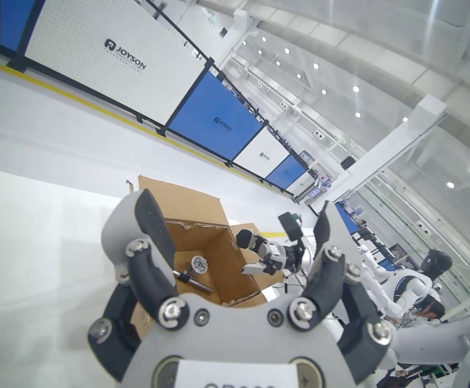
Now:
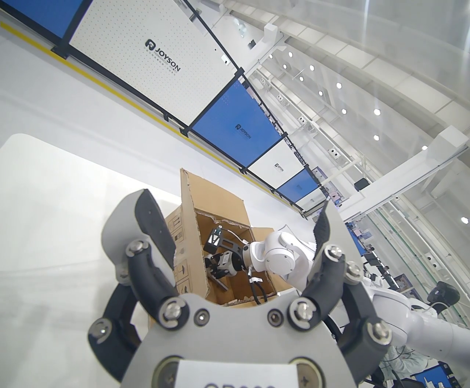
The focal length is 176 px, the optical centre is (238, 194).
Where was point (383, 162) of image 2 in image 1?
[367, 138]
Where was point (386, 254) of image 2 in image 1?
[379, 226]
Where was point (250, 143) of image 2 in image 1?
[232, 135]
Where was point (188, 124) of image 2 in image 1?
[163, 123]
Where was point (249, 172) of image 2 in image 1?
[235, 165]
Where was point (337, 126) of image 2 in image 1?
[319, 108]
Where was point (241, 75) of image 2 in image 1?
[211, 66]
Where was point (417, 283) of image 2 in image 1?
[411, 250]
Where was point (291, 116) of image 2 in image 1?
[272, 102]
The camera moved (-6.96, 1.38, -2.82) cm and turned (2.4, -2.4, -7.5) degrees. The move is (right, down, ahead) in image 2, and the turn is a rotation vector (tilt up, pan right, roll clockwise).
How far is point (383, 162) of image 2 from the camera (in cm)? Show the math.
Same point in image 1: (367, 138)
Lens distortion: too large to triangulate
Depth ≈ 559.6 cm
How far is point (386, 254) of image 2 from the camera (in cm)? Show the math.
Same point in image 1: (379, 226)
Lens distortion: too large to triangulate
Depth ≈ 595.5 cm
